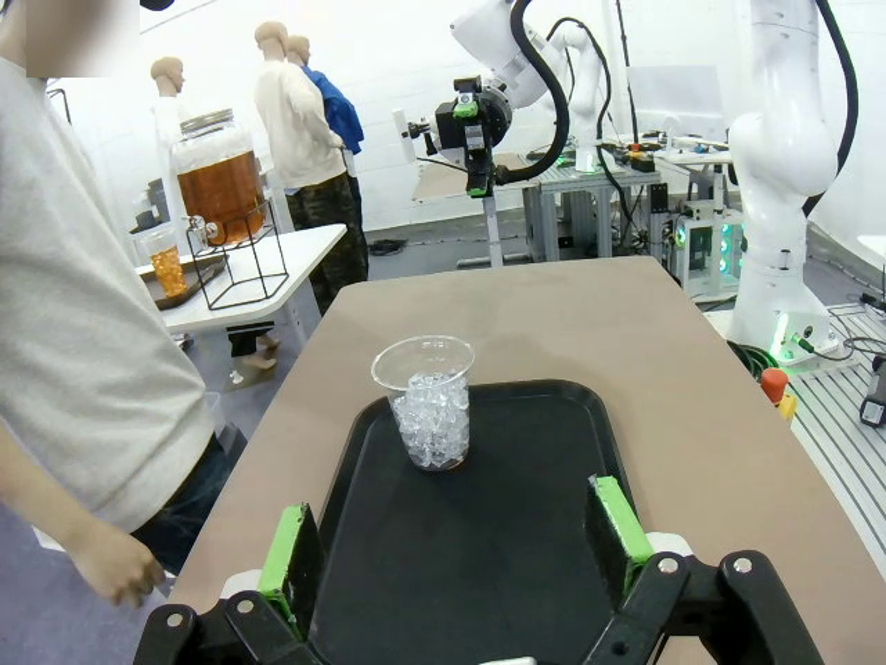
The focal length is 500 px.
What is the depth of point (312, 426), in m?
0.564
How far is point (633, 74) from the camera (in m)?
2.130
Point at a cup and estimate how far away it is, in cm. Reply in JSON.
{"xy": [427, 403], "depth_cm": 42.8}
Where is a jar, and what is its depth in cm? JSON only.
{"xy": [223, 179], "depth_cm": 82.0}
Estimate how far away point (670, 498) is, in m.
0.388
